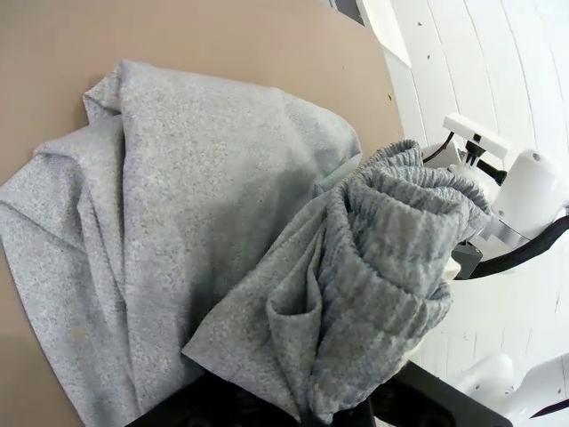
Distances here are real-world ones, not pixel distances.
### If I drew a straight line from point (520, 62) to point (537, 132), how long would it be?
Close to 34.2 cm.

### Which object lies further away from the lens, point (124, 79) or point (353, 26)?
Point (353, 26) is deeper.

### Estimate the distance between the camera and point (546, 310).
134.1 cm.

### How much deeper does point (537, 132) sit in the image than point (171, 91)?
Point (537, 132) sits 105.1 cm further back.

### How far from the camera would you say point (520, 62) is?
Estimated at 108.0 cm.

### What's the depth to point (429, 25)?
I'd estimate 121.6 cm.

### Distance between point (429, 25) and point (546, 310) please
165.9 cm

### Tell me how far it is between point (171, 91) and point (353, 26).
Estimated: 43.5 cm.

